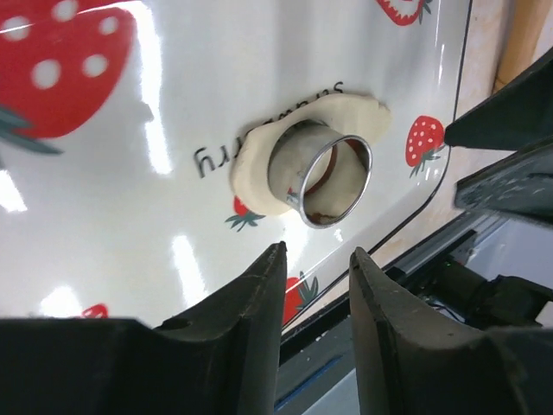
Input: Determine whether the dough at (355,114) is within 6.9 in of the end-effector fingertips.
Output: yes
